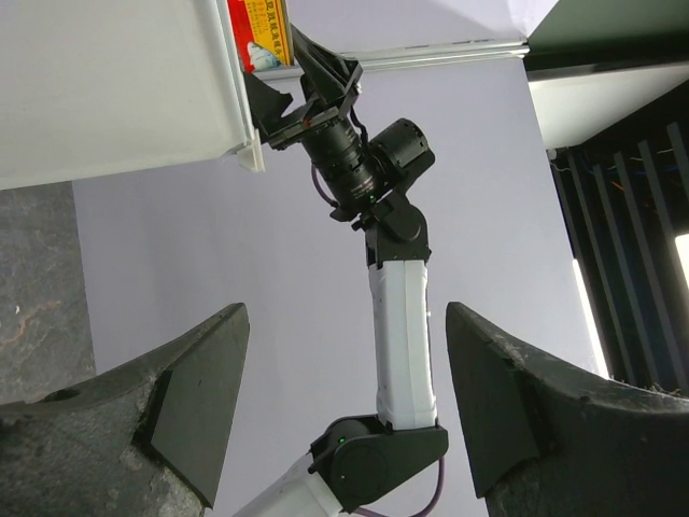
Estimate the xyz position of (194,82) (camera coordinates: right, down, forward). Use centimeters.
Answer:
(-9.0, -10.0, 23.9)

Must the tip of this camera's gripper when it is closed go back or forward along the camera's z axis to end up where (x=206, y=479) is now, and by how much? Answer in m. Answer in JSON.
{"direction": "back", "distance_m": 0.044}

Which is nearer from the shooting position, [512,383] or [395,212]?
[512,383]

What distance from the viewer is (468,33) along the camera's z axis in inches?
33.59

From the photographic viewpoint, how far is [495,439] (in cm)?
9.6

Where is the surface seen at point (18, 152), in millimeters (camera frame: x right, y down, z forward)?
(-217, -69, 271)

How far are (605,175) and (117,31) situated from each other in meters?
2.384

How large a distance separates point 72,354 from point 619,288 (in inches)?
91.01

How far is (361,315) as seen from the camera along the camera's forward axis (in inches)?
30.76

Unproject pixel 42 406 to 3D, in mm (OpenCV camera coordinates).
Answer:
(-49, 24, 66)

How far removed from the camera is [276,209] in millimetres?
790

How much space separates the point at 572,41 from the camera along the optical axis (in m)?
1.194

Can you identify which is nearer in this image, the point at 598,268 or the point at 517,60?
the point at 517,60

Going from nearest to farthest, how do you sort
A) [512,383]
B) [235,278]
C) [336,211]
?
[512,383]
[336,211]
[235,278]

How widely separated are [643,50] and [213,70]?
5.164 feet

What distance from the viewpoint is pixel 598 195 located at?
218.2 centimetres

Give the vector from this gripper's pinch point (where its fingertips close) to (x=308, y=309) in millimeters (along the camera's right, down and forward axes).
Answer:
(-75, 75, 619)

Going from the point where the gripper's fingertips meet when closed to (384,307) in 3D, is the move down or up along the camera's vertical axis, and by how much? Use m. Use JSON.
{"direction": "down", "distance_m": 0.035}

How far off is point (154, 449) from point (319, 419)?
2.315ft

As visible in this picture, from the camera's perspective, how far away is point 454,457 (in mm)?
763

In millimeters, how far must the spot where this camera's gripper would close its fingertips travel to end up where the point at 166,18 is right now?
156

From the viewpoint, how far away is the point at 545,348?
0.822m

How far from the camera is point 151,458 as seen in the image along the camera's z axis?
7.8 centimetres

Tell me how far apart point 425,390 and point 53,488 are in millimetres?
425

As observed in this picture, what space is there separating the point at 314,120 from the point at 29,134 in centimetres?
22.8

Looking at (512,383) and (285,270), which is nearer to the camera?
(512,383)

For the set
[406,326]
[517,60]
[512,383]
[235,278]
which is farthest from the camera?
[517,60]
